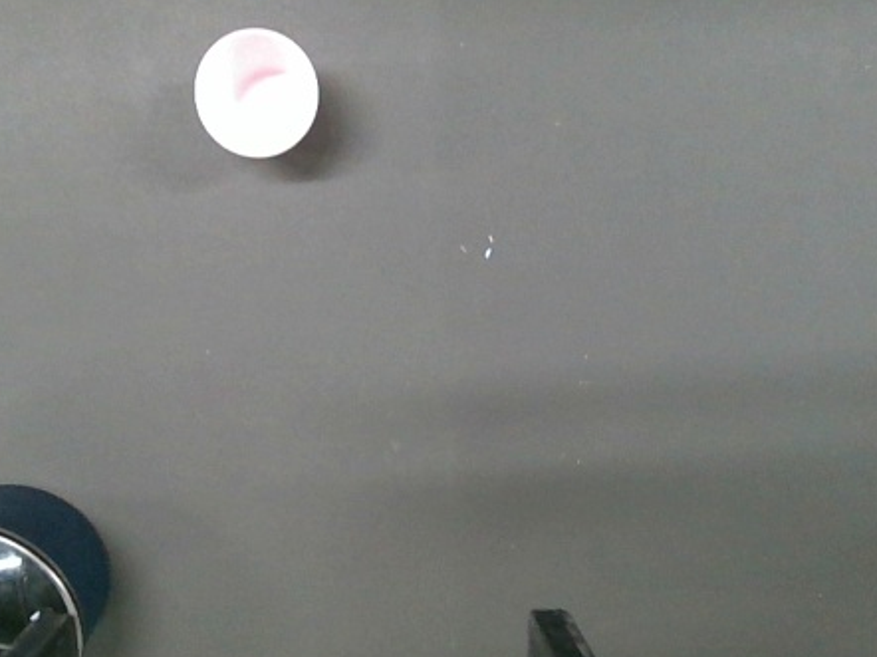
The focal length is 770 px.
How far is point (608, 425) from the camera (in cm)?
61.1
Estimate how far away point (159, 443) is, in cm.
61.5
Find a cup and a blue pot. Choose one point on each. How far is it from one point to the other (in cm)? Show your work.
Cup: pixel (256, 88), depth ≈ 52.3 cm
Blue pot: pixel (10, 532), depth ≈ 55.4 cm
Offset across the image ≈ 36.0 cm
Depth offset = 55.4 - 52.3 = 3.1 cm
Distance = sqrt(offset across the image^2 + depth offset^2) = sqrt(36.0^2 + 3.1^2) = 36.1 cm
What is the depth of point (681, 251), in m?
0.579
